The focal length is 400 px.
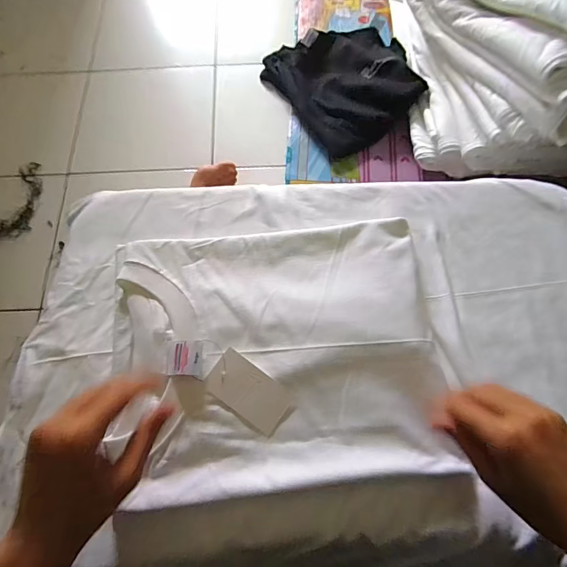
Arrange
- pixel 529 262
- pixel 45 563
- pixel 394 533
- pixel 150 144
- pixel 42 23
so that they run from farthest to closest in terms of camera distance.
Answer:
1. pixel 42 23
2. pixel 150 144
3. pixel 529 262
4. pixel 394 533
5. pixel 45 563

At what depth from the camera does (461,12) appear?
0.70m

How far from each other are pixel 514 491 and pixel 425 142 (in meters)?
0.67

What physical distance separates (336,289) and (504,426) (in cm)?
19.4

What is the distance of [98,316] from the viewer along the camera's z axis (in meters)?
0.42

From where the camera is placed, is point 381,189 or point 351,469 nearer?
point 351,469

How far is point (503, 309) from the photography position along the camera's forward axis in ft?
1.43

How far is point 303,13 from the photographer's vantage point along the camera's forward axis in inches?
40.86

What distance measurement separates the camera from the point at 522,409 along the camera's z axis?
0.28 meters

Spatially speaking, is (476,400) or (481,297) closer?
(476,400)

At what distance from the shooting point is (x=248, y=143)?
869 mm

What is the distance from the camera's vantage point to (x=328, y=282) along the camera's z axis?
0.42m

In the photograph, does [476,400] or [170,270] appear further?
[170,270]

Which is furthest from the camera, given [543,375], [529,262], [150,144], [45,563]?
[150,144]

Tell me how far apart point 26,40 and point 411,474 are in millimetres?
1325

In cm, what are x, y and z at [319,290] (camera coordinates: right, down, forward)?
(3.8, 0.8, 41.5)

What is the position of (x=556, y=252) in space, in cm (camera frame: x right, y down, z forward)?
(31.9, -3.6, 46.6)

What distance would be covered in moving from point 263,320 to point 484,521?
0.27 m

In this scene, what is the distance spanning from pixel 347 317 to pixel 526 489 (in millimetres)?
195

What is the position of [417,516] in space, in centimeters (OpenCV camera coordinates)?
(12.1, 21.0, 35.2)

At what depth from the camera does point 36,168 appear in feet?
2.77

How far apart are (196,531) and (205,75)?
3.475ft

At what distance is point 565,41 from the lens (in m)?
0.55
